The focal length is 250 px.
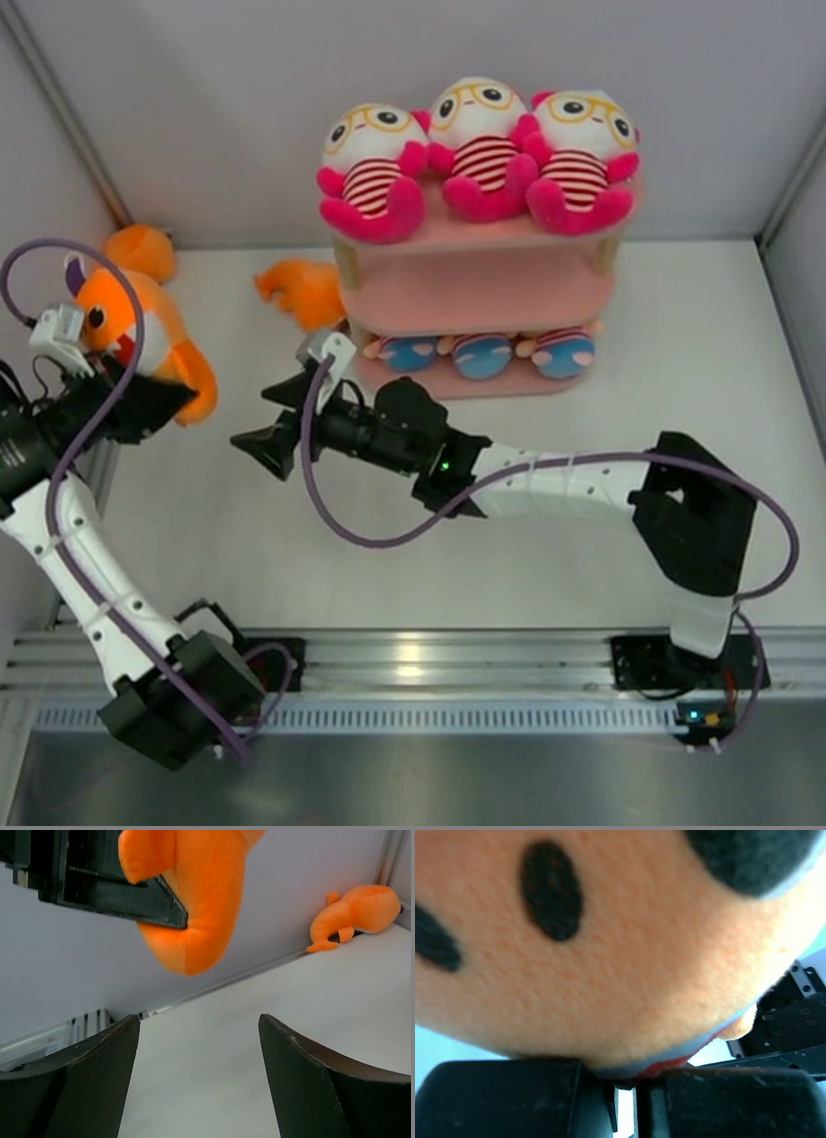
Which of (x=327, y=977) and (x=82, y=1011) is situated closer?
(x=327, y=977)

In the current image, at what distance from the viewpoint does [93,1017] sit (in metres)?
0.570

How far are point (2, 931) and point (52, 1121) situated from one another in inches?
19.22

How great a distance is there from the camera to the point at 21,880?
140 mm

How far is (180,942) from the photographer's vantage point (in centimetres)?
16.2

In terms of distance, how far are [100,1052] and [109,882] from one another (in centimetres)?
11.9

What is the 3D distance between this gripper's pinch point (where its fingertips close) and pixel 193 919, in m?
0.062

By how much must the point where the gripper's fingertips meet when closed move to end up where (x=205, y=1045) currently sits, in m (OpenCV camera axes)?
(0.004, 0.087, 0.306)

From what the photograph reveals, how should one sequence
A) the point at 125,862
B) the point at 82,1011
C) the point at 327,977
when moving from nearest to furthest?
the point at 125,862 → the point at 327,977 → the point at 82,1011

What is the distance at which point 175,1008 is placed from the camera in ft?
1.763

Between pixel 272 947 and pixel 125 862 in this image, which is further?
pixel 272 947

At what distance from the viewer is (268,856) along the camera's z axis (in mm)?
487

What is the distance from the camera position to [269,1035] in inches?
5.08

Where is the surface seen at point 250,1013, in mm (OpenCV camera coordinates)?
(87, 53, 484)

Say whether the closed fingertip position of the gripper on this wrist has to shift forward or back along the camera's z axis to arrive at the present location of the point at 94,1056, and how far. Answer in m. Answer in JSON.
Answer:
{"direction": "back", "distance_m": 0.062}

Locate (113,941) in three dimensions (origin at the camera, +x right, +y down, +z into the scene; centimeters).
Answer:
(-18.3, -8.8, 49.8)

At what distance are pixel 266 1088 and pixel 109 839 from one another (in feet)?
1.191

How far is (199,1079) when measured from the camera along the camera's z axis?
410mm

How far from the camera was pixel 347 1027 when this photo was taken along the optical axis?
42.0 centimetres

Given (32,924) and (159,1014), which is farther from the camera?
(159,1014)

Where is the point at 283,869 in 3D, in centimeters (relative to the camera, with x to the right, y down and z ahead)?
(16.1, -24.1, 51.5)

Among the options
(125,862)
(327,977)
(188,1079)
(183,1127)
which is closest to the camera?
(125,862)

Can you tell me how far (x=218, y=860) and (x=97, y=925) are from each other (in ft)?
1.287

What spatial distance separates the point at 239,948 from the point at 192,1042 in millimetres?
258

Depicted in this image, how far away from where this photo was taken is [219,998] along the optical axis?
0.532 m

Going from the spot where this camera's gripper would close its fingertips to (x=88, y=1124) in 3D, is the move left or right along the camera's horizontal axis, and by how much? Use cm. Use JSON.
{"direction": "left", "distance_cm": 3.6}

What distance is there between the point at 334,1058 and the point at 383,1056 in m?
0.374
